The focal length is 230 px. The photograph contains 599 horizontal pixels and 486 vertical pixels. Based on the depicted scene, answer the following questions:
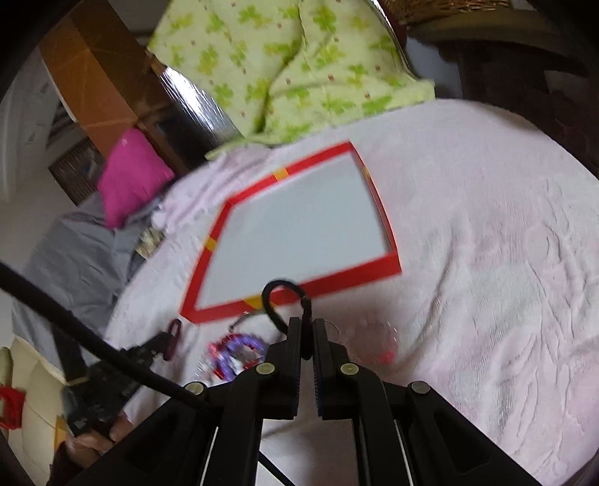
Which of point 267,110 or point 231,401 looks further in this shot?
point 267,110

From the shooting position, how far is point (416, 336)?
150 millimetres

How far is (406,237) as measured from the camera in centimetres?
21.4

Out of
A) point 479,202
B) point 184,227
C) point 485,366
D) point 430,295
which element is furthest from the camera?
point 184,227

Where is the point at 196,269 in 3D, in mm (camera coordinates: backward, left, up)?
(-316, 159, -9)

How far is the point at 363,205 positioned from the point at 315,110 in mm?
567

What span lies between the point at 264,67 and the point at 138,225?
2.437 ft

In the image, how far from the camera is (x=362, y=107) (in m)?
0.520

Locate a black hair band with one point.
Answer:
[274,289]

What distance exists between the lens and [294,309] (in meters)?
0.222

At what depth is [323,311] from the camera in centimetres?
20.5

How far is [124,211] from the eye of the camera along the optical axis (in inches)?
27.45

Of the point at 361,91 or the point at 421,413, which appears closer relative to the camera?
the point at 421,413

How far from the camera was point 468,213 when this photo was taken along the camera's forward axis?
19.5cm

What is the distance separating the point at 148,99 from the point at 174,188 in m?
0.555

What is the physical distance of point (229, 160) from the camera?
0.582 metres

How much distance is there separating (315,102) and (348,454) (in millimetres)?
846

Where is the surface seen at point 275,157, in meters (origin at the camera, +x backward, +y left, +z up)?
(-0.586, 0.078, 0.294)
